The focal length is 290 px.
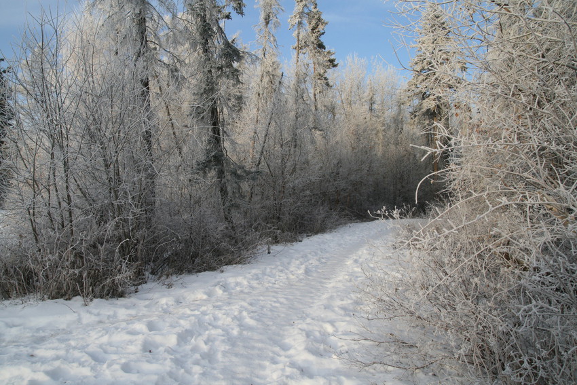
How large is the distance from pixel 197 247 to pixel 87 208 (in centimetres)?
270

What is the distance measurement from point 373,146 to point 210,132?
1967cm

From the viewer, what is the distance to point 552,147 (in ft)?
7.73

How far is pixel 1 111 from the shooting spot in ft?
15.6

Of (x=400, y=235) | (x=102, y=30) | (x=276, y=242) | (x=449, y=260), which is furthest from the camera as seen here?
(x=276, y=242)

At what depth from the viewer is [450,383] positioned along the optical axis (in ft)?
8.47

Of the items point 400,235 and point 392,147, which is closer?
point 400,235

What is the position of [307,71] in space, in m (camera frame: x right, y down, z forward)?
(1.03, -6.64, 15.95)

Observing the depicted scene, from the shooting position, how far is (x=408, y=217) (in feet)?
22.5

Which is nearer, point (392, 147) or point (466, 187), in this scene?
point (466, 187)

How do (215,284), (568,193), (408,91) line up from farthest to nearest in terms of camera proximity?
(215,284)
(408,91)
(568,193)

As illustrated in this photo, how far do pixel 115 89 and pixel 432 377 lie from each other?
21.0 ft

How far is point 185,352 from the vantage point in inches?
131

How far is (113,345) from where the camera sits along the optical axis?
3.35 m

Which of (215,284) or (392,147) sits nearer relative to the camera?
(215,284)

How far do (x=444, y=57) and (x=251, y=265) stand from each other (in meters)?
5.97

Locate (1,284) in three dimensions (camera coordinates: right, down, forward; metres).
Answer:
(-4.45, 1.43, 4.50)

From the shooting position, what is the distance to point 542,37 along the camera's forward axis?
238cm

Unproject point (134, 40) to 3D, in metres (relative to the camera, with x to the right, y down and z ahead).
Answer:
(-3.78, -3.72, 7.10)

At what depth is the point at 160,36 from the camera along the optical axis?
27.1 feet

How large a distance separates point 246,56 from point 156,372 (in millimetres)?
8986

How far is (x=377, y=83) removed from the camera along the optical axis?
3048cm

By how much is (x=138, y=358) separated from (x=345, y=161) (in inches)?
764
